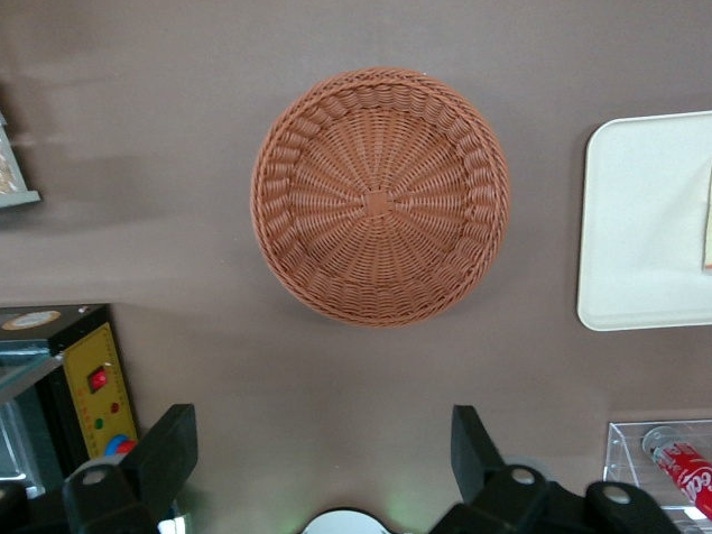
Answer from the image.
**Where in the image can you see any tray?**
(637, 222)

**Can you measure the spot at pixel (260, 44) to the spot at pixel (191, 259)?**
11.1 in

**Where in the image do you see the empty basket, and how far from the camera (in inches)?**
(379, 196), 21.0 in

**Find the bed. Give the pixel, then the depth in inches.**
not in frame

**Estimate, in the real 3D scene, the distance from the spot at pixel (652, 147) to the spot at pixel (595, 30).**
5.9 in

**Find a black box. Give the pixel, then the depth in inches.**
(93, 385), 21.8 in

